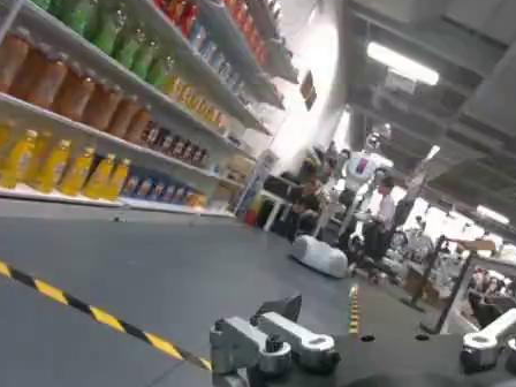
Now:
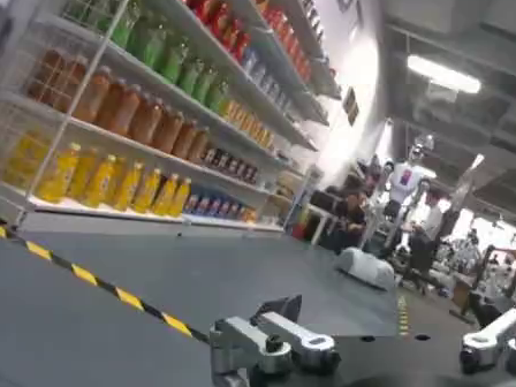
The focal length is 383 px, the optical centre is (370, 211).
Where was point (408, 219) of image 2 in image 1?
[363, 207]
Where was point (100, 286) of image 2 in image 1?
[16, 278]
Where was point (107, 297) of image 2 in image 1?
[25, 291]
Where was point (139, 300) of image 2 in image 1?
[63, 293]
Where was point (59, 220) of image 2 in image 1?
out of view
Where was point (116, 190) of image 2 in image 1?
[39, 169]
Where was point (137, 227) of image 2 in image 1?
[65, 211]
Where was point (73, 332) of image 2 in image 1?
out of view
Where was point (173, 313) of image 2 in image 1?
[103, 307]
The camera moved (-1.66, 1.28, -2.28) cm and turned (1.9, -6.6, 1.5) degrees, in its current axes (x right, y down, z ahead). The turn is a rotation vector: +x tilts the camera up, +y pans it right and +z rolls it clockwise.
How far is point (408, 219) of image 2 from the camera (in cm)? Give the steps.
Same point in image 1: (363, 207)
Lens distortion: small
Without the rotation = (363, 207) rotated by (-1.9, 6.6, -1.5) degrees = (407, 219)
Disparity in x = 407 - 408 = -1 px, too small to triangulate
Depth by eye ~ 459.1 cm
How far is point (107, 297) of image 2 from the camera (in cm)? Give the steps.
Same point in image 1: (25, 291)
Lens distortion: small
Without the rotation = (25, 291) rotated by (-1.9, 6.6, -1.5) degrees = (98, 304)
Disparity in x = 98 - 107 = -9 px, too small to triangulate
Depth by eye ~ 117.1 cm
